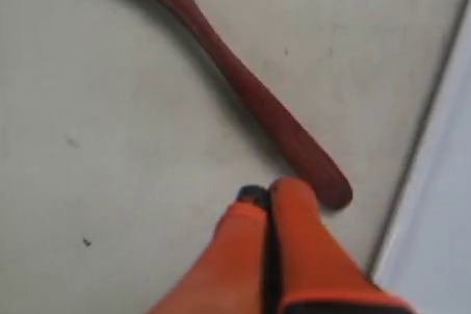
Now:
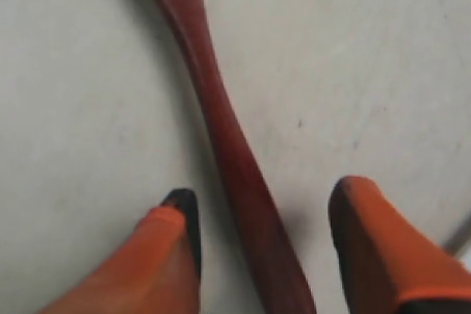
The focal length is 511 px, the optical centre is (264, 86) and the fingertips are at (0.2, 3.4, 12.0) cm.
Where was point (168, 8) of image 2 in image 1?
[166, 2]
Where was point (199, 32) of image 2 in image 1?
[191, 10]
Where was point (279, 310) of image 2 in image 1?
[318, 185]
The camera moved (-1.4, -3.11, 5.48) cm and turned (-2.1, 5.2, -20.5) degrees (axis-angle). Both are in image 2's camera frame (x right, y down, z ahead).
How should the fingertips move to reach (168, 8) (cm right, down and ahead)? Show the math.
Same point in image 1: (166, 2)
Lens distortion: small
Without the rotation = (166, 2) rotated by (2.1, -5.2, 20.5) degrees = (157, -57)
Parallax in y = -57 - 8 = -65 px
Pixels from centre = -57 - 86 = -143 px
Depth = (focal length × move down - pixels from centre × move ahead) / parallax = (511 × (-3.11) - (-143) × 5.48) / (-65) = (-1589.21 - (-783.64)) / (-65) = -805.57 / (-65) = 12.4 cm
Right of the camera = (x - centre x) × depth / focal length = (168 - 264) × 12.4 / 511 = -2.3 cm
Down from the camera = (y - centre y) × depth / focal length = (8 - 86) × 12.4 / 511 = -1.9 cm
Offset = (right, down, depth) - fingertips = (-2.3, -1.9, 12.4) - (0.2, 3.4, 12.0) = (-2.5, -5.3, 0.4) cm
If I closed now, would that point be between the fingertips? no
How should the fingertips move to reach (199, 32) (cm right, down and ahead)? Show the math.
Same point in image 1: (191, 10)
Lens distortion: small
Without the rotation = (191, 10) rotated by (2.1, -5.2, 20.5) degrees = (179, -40)
Parallax in y = -40 - 32 = -72 px
Pixels from centre = -40 - 86 = -126 px
Depth = (focal length × move down - pixels from centre × move ahead) / parallax = (511 × (-3.11) - (-126) × 5.48) / (-72) = (-1589.21 - (-690.48)) / (-72) = -898.73 / (-72) = 12.5 cm
Right of the camera = (x - centre x) × depth / focal length = (199 - 264) × 12.5 / 511 = -1.6 cm
Down from the camera = (y - centre y) × depth / focal length = (32 - 86) × 12.5 / 511 = -1.3 cm
Offset = (right, down, depth) - fingertips = (-1.6, -1.3, 12.5) - (0.2, 3.4, 12.0) = (-1.8, -4.7, 0.5) cm
If I closed now, would that point be between the fingertips? no
